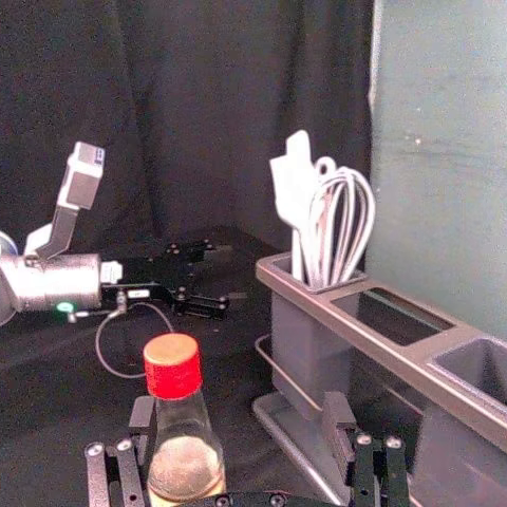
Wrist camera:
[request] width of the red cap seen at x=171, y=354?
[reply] 2.8 cm.
